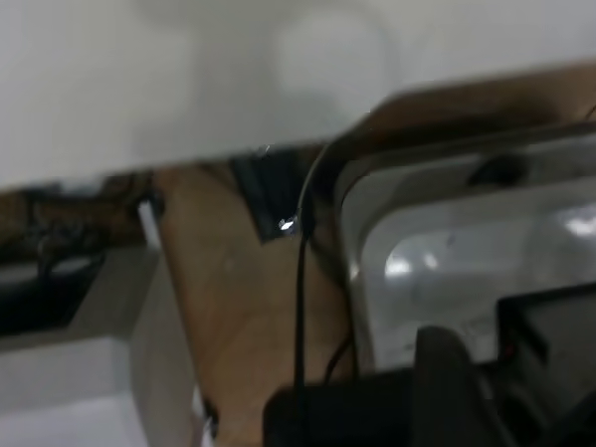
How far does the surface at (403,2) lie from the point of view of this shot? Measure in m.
I'd say 0.379 m.

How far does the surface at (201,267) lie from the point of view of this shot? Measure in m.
I'd say 0.538 m.

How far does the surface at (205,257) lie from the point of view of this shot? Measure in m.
I'd say 0.536 m.

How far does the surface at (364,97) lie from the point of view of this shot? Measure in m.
I'd say 0.398 m.

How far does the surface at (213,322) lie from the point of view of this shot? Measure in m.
I'd say 0.554 m.

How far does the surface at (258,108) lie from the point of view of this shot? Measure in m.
I'd say 0.396 m.

